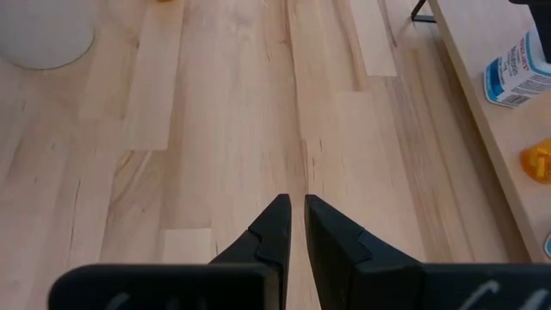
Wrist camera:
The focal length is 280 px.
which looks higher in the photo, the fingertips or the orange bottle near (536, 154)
the orange bottle near (536, 154)
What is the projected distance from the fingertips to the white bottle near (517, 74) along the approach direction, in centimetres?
18.0
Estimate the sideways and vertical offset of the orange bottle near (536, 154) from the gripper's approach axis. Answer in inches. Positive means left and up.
[-9.4, -1.3]
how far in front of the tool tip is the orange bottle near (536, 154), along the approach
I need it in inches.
6.0
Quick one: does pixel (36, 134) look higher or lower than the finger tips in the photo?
higher
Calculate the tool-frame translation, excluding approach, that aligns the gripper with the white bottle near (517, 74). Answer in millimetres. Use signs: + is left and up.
[-222, 38]
